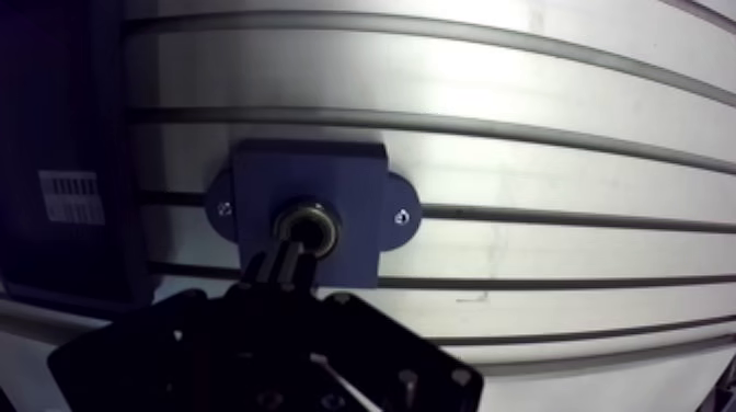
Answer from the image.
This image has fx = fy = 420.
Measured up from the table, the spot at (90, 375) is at 147 mm.
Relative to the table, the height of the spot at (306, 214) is 33 mm.
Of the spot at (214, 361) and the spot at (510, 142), the spot at (214, 361) is higher.
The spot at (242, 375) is 145 mm above the table.
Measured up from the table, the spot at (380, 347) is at 129 mm.
